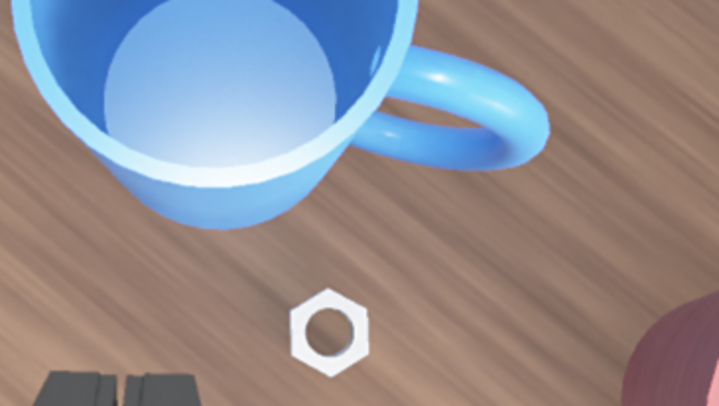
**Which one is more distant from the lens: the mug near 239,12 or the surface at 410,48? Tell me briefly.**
The mug near 239,12 sits farther back.

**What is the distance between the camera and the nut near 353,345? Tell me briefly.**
Close to 277 millimeters.

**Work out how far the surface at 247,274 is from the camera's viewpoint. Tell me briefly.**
Maybe 285 millimeters.

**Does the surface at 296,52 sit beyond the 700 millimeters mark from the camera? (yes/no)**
No

